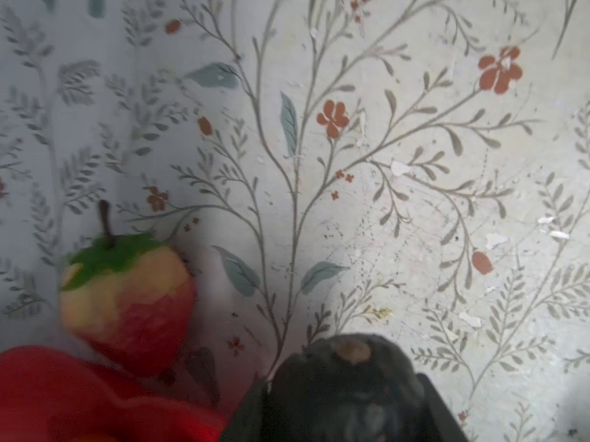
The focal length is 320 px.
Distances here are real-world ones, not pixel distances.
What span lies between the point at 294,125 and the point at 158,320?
0.347 ft

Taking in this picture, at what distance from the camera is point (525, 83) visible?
12.5 cm

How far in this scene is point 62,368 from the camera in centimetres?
16.4

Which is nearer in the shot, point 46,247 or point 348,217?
point 348,217

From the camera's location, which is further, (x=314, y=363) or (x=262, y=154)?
(x=262, y=154)

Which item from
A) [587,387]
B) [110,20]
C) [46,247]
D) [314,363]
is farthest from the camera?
[46,247]

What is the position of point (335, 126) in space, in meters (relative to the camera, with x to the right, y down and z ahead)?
(0.021, -0.043, 0.154)

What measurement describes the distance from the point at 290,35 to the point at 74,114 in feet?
0.439

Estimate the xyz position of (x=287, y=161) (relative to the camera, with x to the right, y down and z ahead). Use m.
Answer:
(-0.003, -0.028, 0.164)

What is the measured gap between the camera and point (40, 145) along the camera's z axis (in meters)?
0.212

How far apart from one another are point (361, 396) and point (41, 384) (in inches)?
7.18

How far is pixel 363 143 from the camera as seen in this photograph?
150mm

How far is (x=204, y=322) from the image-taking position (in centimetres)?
19.1

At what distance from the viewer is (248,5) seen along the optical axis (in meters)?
0.161

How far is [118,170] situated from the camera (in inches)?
7.75

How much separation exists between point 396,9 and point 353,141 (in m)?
0.058

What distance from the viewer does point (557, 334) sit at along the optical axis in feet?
0.434
